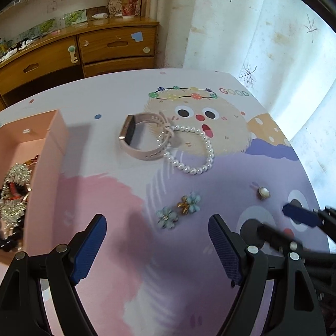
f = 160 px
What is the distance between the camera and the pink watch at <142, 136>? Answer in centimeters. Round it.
approximately 20 cm

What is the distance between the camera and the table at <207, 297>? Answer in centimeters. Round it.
approximately 11 cm

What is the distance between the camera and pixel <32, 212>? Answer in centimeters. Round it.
approximately 9 cm

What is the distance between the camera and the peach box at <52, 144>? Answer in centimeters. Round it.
approximately 14 cm

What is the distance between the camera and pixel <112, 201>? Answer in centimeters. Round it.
approximately 15 cm

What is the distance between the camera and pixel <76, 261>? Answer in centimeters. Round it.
approximately 6 cm

